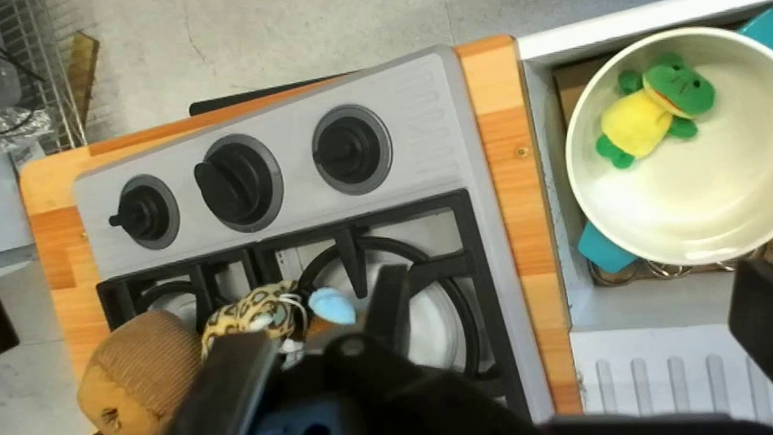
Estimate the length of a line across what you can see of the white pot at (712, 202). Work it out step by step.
Real span ≈ 12.7 cm
Opposite edges: (685, 27), (702, 265)
Apparent span = √((702 − 685)² + (265 − 27)²) = 239 px
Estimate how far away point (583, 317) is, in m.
0.340
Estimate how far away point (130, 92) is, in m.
1.170
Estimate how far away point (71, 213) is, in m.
0.432
